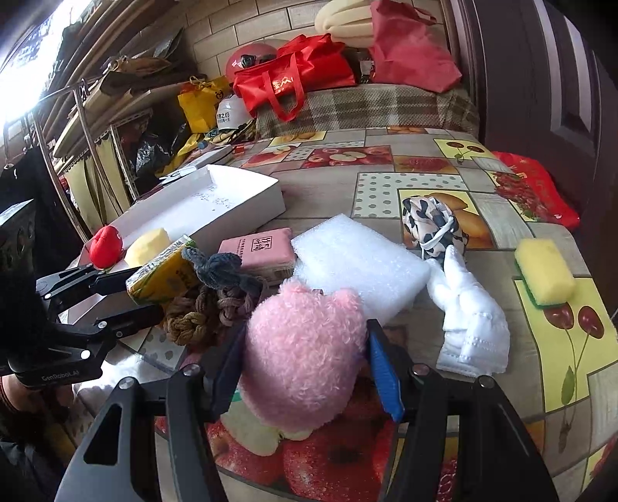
> So how far away from us is the spot at pixel column 281, row 151 in this picture?
Approximately 51.0 centimeters
> Which is nearest the camera out of the spot at pixel column 352, row 457 and the spot at pixel column 506, row 228?
The spot at pixel column 352, row 457
> How far is the spot at pixel column 352, row 457 located from the spot at pixel column 281, row 151?
Approximately 55.6 centimeters
> Say the depth of the spot at pixel column 260, row 166.
Approximately 45.7 centimeters
> Depth to the spot at pixel column 305, row 348, please.
Approximately 9.2 centimeters
> the spot at pixel column 357, row 260 or the spot at pixel column 321, row 357 nearer to camera
The spot at pixel column 321, row 357
> Find the distance between the spot at pixel column 506, row 228 and the spot at pixel column 357, row 260.
Approximately 19.2 centimeters
